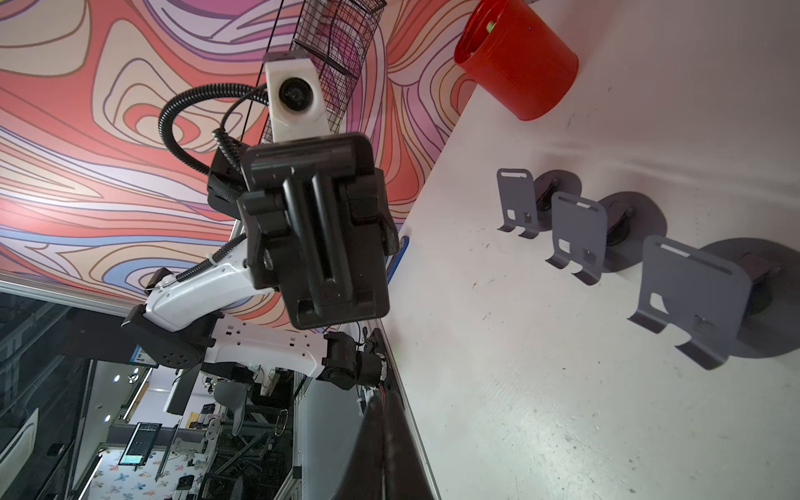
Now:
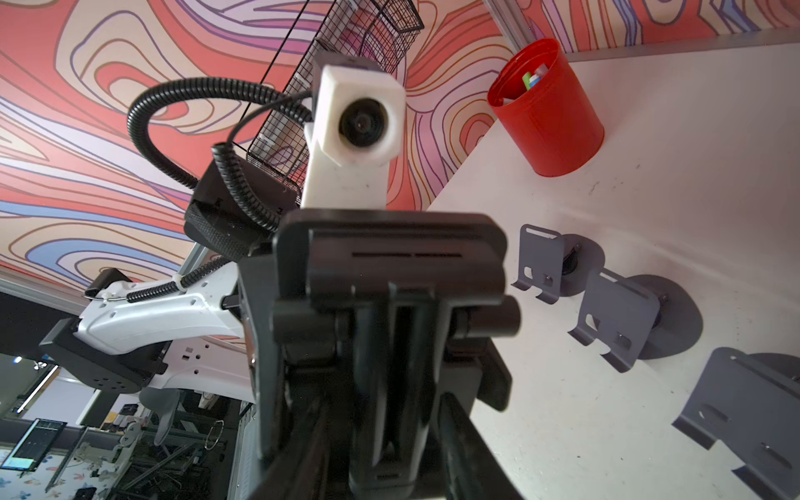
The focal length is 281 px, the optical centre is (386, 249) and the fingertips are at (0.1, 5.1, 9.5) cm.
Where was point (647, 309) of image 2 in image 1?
[600, 221]
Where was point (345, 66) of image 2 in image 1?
[278, 60]
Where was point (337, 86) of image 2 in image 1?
[270, 74]
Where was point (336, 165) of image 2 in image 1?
[286, 126]
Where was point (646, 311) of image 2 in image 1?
[599, 223]
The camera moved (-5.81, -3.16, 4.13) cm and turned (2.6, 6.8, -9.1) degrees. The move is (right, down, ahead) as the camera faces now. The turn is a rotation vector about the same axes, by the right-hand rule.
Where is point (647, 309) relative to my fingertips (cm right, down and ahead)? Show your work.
Same point in image 1: (600, 221)
Lens distortion: small
Corrected for the turn = (600, 221) rotated by (-2.6, -6.8, 9.1) degrees = (552, 264)
Disparity in x = 552 - 647 = -95 px
Pixels from centre = 552 - 386 = 166 px
Depth = (focal length · move right - pixels from centre · move ahead) / disparity = (281 · (-5.81) - 166 · 4.13) / (-95) = (-1632.61 - 685.58) / (-95) = -2318.19 / (-95) = 24.4 cm
Right of the camera ≈ 22.8 cm
Down from the camera ≈ 4.9 cm
From the fingertips = (right, down, depth) - fingertips = (22.8, 4.9, 24.4) - (0.1, 5.1, 9.5) = (22.7, -0.2, 14.9) cm
Between the fingers? no
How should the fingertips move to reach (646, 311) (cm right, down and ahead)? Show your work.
Same point in image 1: (599, 223)
Lens distortion: small
Corrected for the turn = (599, 223) rotated by (-2.6, -6.8, 9.1) degrees = (551, 266)
Disparity in x = 551 - 646 = -95 px
Pixels from centre = 551 - 386 = 165 px
Depth = (focal length · move right - pixels from centre · move ahead) / disparity = (281 · (-5.81) - 165 · 4.13) / (-95) = (-1632.61 - 681.45) / (-95) = -2314.06 / (-95) = 24.4 cm
Right of the camera ≈ 22.7 cm
Down from the camera ≈ 5.0 cm
From the fingertips = (right, down, depth) - fingertips = (22.7, 5.0, 24.4) - (0.1, 5.1, 9.5) = (22.6, -0.1, 14.9) cm
Between the fingers? no
